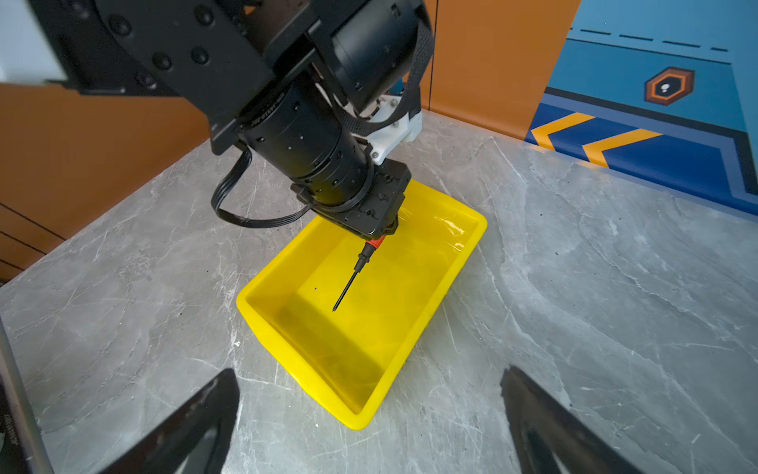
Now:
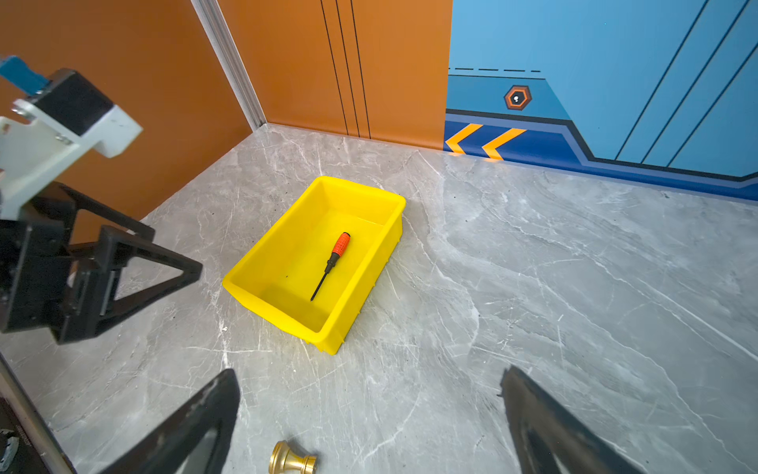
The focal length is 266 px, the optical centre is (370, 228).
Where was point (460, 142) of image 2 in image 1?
[552, 134]
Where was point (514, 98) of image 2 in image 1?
[662, 87]
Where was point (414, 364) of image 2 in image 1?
[474, 458]
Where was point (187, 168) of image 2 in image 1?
hidden
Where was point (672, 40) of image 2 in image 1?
out of view
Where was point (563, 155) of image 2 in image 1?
[709, 177]
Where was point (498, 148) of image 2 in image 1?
[606, 152]
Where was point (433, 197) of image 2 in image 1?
[510, 210]
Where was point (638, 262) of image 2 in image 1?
out of view
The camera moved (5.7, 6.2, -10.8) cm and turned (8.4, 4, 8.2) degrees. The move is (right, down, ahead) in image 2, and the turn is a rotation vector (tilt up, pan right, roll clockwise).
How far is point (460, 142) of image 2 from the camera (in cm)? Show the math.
Match in image 1: (552, 134)
Lens distortion: small
Corrected for the turn = (552, 134) rotated by (-8.4, -4, -8.2) degrees = (508, 157)
Disparity in x = 508 - 460 = 48 px
Pixels from centre = 508 - 370 = 138 px
Depth = (focal length · move right - pixels from centre · move ahead) / disparity = (266 · 5.7 - 138 · (-10.8)) / 48 = (1516.2 - (-1490.4)) / 48 = 3006.6 / 48 = 62.6 cm
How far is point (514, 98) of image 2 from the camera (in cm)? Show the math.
Match in image 1: (662, 87)
Lens distortion: small, but non-square pixels can throw off triangulation
Depth by eye ≈ 50.5 cm
